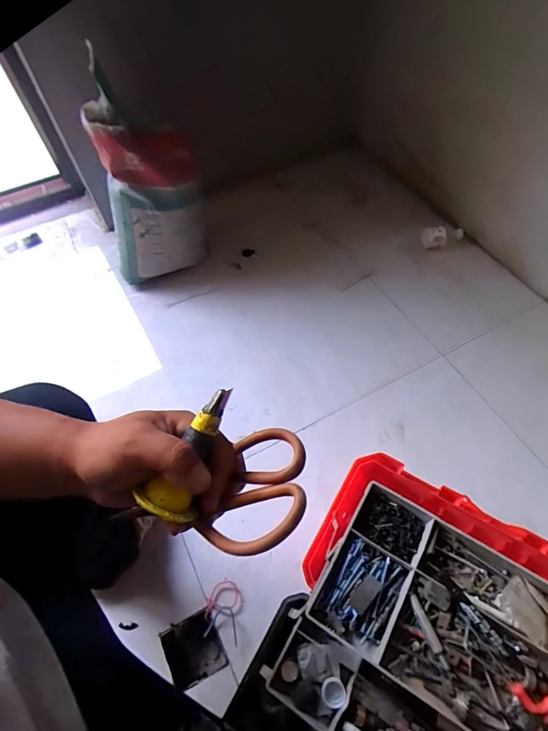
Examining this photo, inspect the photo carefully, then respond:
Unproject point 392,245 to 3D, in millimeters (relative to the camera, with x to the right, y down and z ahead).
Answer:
(363, -367, 1169)

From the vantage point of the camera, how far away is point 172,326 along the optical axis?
1.108m

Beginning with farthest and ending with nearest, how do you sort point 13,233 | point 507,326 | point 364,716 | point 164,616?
point 13,233
point 507,326
point 164,616
point 364,716

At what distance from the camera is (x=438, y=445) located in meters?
0.884

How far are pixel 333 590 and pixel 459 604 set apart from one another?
15.9 cm

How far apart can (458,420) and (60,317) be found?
1299 mm

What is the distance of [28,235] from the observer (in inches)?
47.29

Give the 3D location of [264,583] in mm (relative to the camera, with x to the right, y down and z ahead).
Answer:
(-19, 447, 784)

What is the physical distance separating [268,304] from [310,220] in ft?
1.256

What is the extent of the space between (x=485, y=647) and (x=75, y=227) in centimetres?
142.6

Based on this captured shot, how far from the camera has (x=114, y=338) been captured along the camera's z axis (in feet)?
4.436

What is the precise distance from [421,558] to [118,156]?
3.226 feet

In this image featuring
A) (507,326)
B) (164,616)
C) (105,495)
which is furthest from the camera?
(507,326)

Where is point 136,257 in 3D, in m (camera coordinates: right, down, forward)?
(-0.390, -0.306, 1.083)

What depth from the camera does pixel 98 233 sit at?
124.3 cm

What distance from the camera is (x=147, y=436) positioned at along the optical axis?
26.9 centimetres

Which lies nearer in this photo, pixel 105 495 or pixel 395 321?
pixel 105 495

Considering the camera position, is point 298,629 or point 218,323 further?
point 218,323

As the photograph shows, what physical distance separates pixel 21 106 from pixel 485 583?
5.012 ft

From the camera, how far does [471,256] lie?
1197mm

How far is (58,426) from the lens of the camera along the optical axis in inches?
12.15

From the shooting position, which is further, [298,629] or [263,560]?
[263,560]

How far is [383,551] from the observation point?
1.754ft
